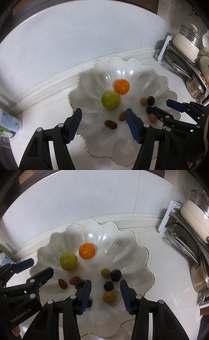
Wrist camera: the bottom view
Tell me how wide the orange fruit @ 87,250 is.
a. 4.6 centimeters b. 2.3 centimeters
a. 4.6 centimeters
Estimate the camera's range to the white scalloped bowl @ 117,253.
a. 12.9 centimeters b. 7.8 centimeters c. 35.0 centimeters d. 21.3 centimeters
d. 21.3 centimeters
